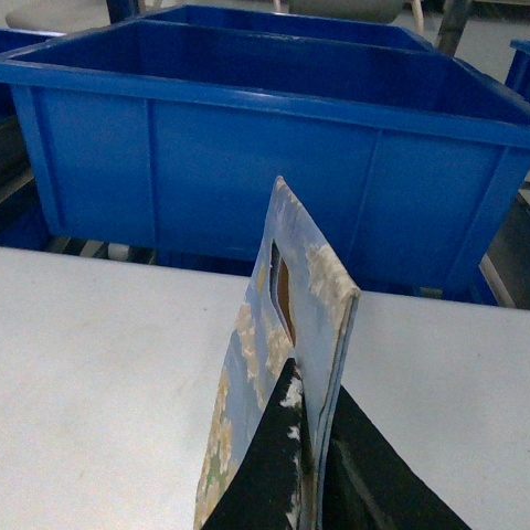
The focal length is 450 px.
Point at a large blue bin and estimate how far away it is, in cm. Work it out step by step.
Pixel: (161, 138)
Opposite edges: (19, 119), (519, 183)
Size in the image = sqrt((519 - 19)^2 + (183 - 119)^2) = 504 px
True size: about 43.2 cm
Distance from the camera = focal length * true size / size in the image = 450 * 43.2 / 504 = 38.6 cm
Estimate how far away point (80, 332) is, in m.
0.33
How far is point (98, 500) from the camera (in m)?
0.25
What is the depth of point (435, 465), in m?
0.28
